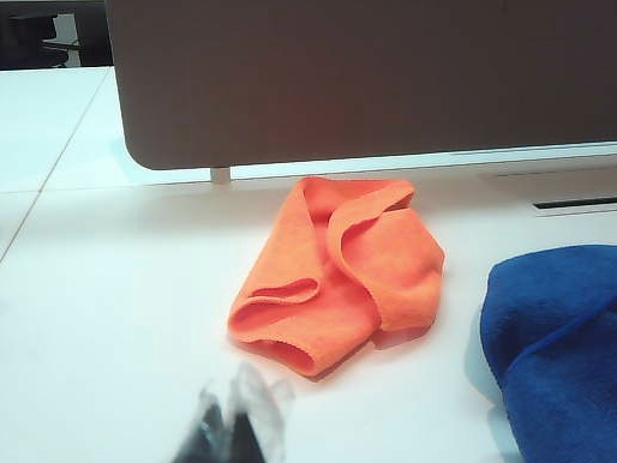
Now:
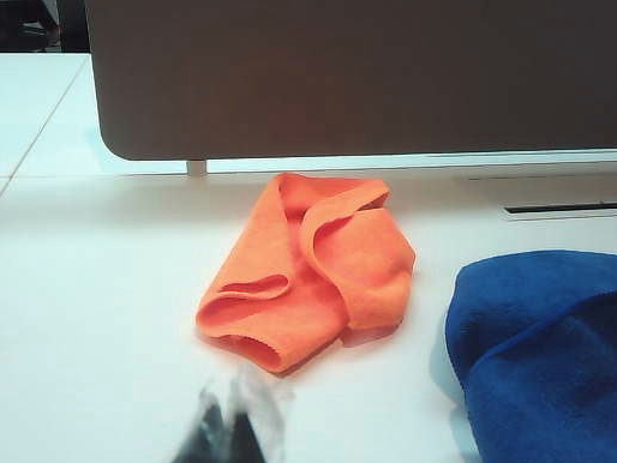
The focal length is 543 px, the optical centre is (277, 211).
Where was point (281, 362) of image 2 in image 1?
[314, 366]
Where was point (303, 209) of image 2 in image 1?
[328, 212]
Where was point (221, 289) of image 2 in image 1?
[251, 294]
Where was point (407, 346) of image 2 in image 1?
[440, 346]
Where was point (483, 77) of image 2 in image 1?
[505, 72]
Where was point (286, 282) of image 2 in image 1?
[315, 285]
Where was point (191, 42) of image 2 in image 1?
[211, 51]
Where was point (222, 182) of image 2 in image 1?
[247, 189]
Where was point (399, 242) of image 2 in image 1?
[427, 242]
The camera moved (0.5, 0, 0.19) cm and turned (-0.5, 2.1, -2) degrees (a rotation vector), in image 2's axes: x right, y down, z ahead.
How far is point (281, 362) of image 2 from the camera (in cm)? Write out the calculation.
Match in image 1: (314, 366)
Lens distortion: small
Without the rotation = (314, 366) rotated by (0.5, -2.1, 2) degrees = (289, 361)
Shift in x = 289 - 281 = 8 px, too small to triangulate
Depth by eye ≈ 33.4 cm
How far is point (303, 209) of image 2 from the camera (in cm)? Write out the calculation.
Match in image 1: (328, 212)
Lens distortion: small
Without the rotation = (328, 212) rotated by (0.5, -2.1, 2) degrees = (308, 209)
Shift in x = 308 - 303 = 5 px, too small to triangulate
Depth by eye ≈ 52.7 cm
